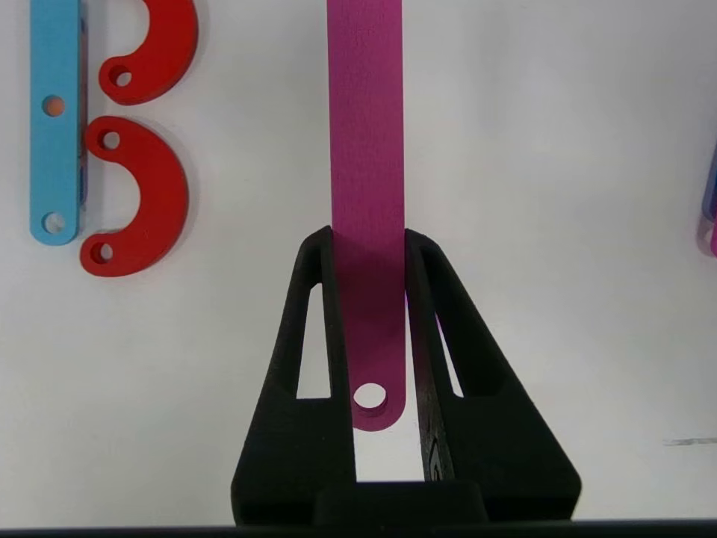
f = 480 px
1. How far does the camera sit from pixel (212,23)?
0.218 meters.
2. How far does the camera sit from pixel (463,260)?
0.233 meters.
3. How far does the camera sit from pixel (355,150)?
0.115 meters.
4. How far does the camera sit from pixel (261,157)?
0.222 meters.
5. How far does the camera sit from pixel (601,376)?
0.241 meters.
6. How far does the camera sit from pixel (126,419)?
0.217 meters.
